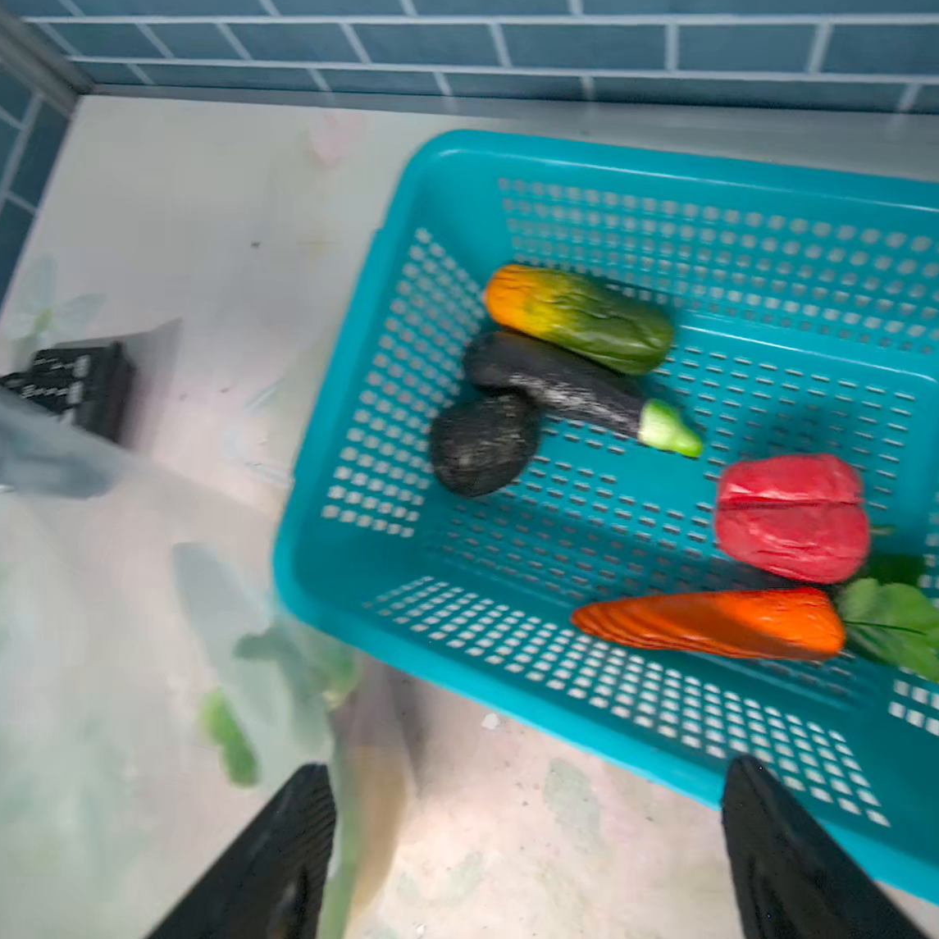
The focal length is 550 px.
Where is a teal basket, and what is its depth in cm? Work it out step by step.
Position in the image: (656, 751)
Edge pixels: (652, 779), (836, 172)
Size in pixels = √((836 − 652)² + (779 − 172)²) = 634 px
True size ≈ 26.2 cm
Depth = focal length × true size / size in pixels = 550 × 26.2 / 634 = 22.7 cm
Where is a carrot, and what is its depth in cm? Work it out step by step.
Position in the image: (715, 624)
Edge pixels: (573, 624), (842, 624)
Size in pixels = 842 − 573 = 269 px
True size ≈ 14.2 cm
Depth = focal length × true size / size in pixels = 550 × 14.2 / 269 = 29.0 cm
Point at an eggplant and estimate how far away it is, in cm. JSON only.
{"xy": [571, 388], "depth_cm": 33.9}
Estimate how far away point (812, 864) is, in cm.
7.0
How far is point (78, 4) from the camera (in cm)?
49.0
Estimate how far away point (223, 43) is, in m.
0.487
